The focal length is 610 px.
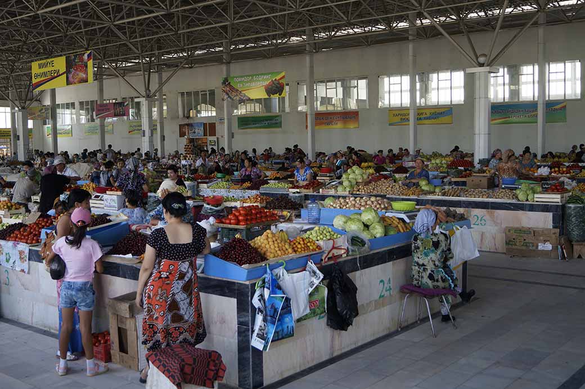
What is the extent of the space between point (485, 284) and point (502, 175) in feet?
14.8

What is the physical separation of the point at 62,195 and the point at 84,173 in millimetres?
5541

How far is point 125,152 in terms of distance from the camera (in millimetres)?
41219

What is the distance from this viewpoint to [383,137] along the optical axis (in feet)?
96.0

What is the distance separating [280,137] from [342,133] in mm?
3891

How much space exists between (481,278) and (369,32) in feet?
54.2

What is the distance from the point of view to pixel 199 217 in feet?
27.2

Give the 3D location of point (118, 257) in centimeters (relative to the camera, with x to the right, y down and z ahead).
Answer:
(-160, 58, 560)

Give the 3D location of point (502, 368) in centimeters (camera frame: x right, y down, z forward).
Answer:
(174, 144, 505)

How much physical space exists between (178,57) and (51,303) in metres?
25.8

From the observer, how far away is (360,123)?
29859 mm

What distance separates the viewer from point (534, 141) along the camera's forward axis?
2511 cm

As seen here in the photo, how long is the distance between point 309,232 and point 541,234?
5.62 meters

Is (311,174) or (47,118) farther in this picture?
(47,118)

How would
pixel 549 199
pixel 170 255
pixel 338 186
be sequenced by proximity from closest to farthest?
pixel 170 255, pixel 549 199, pixel 338 186

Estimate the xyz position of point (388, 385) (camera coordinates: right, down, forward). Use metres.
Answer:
(0.74, 1.48, 4.69)

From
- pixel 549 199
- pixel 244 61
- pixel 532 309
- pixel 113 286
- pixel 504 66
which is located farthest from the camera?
pixel 244 61

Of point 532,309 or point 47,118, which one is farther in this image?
point 47,118

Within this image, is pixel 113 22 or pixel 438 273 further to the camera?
pixel 113 22

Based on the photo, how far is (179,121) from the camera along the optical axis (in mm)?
37562

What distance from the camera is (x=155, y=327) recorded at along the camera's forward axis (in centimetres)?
432

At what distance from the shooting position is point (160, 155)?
3431cm

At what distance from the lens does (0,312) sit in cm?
690
